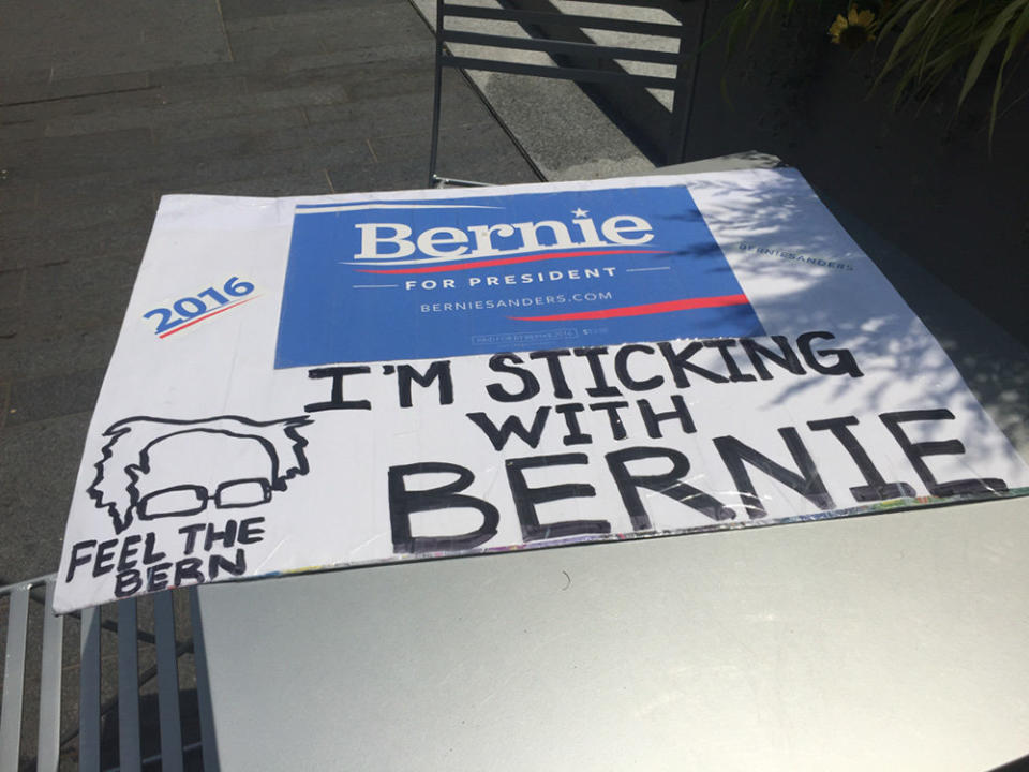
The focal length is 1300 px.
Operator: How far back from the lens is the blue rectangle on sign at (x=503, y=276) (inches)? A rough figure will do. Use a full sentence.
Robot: Relative to the camera, the blue rectangle on sign at (x=503, y=276) sits at a depth of 48 in.
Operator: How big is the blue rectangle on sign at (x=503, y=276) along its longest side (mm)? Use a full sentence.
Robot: In real life, the blue rectangle on sign at (x=503, y=276) is about 420 mm long.
